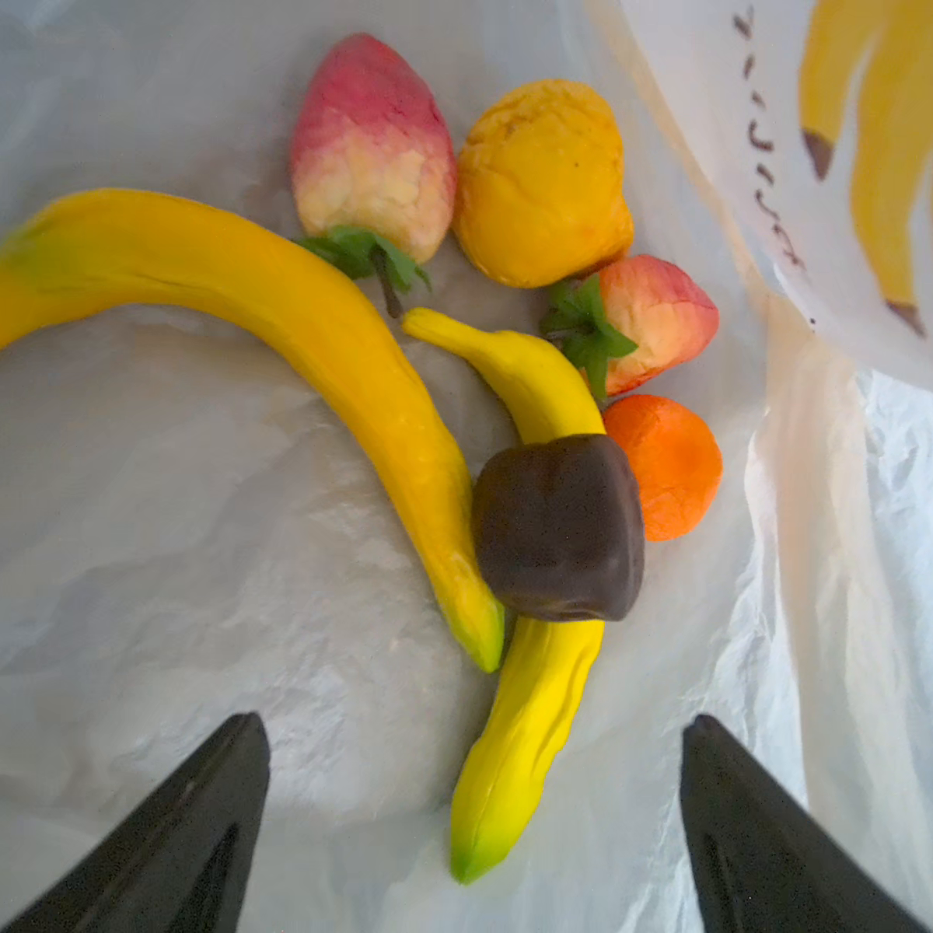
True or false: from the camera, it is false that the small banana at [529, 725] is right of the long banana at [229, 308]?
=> false
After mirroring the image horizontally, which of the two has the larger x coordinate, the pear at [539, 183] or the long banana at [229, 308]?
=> the long banana
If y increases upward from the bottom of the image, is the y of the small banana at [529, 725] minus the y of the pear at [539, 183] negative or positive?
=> negative
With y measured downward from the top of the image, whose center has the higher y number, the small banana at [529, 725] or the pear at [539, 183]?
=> the small banana
